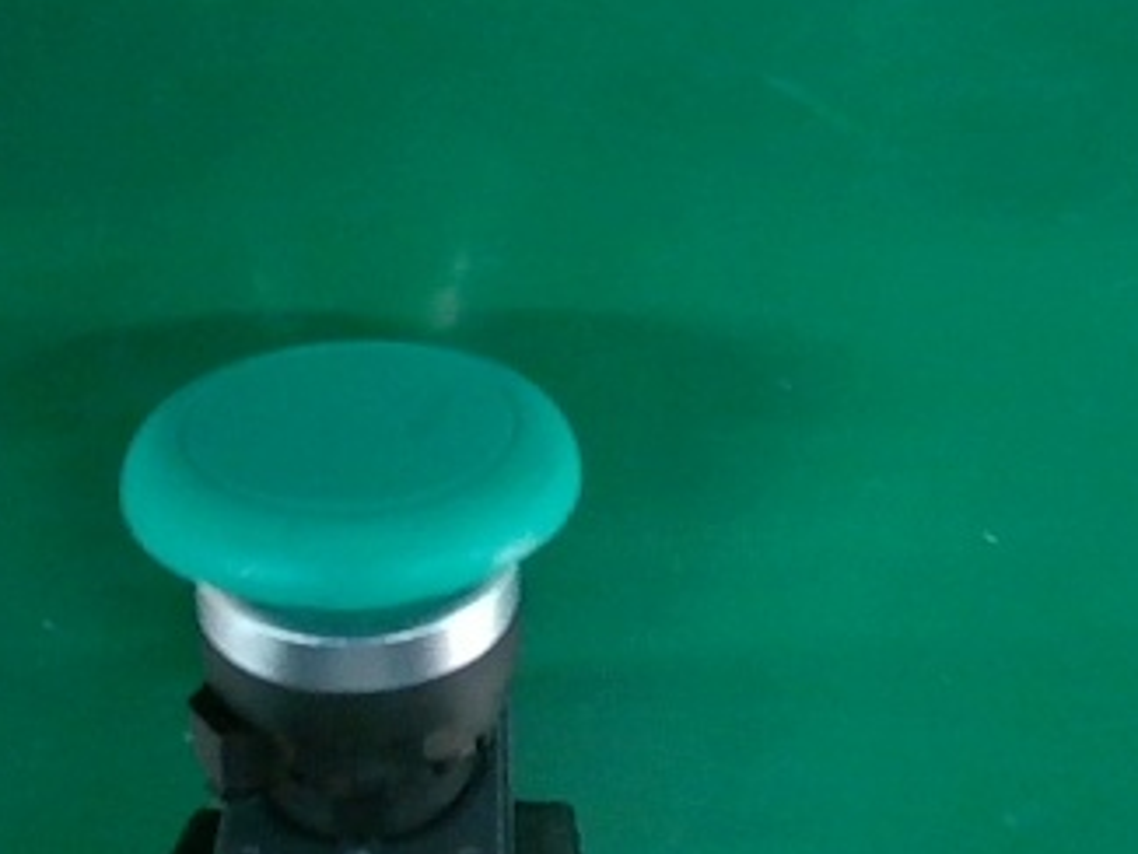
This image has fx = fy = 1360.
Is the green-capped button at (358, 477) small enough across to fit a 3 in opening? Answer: Yep
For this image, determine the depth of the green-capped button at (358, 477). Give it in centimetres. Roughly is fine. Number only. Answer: 13
